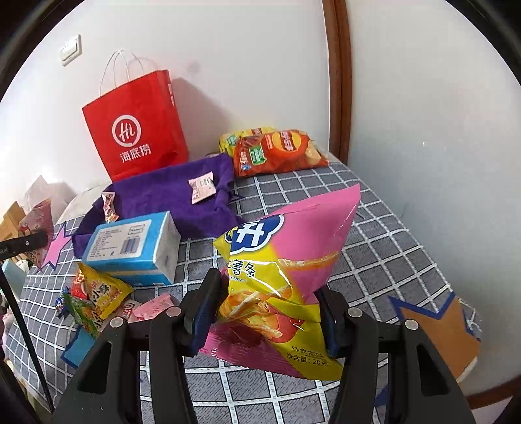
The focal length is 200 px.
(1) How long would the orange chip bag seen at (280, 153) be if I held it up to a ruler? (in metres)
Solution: 0.179 m
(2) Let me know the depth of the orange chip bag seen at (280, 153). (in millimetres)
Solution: 397 mm
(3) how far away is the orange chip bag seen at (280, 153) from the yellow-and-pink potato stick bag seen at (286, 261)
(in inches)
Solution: 14.0 in
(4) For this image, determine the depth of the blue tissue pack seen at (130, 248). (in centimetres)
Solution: 21.0 cm
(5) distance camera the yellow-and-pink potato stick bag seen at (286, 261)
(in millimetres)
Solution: 80 mm
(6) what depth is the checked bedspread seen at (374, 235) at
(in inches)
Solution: 10.3 in
